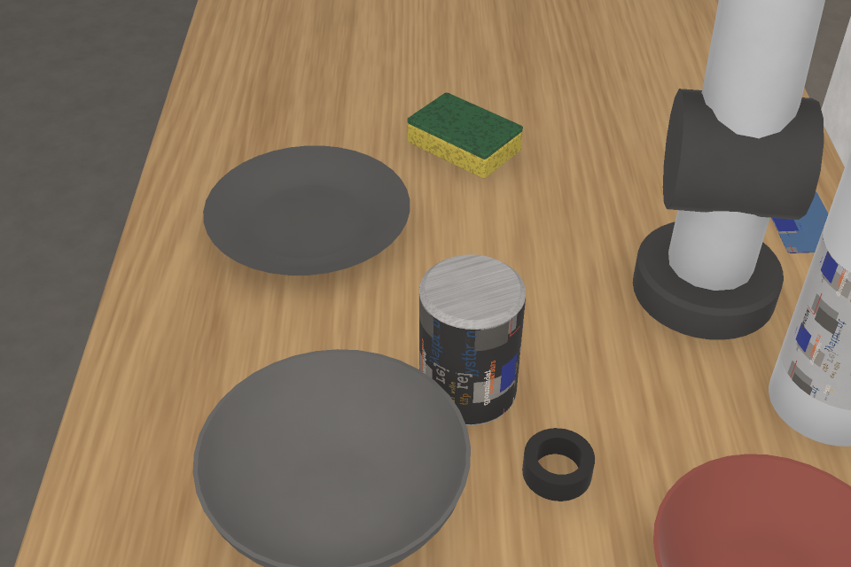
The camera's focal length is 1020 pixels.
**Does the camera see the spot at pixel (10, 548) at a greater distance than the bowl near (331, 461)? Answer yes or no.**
Yes

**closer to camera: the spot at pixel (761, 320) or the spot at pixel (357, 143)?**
The spot at pixel (761, 320)

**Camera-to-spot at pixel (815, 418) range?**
0.737 m

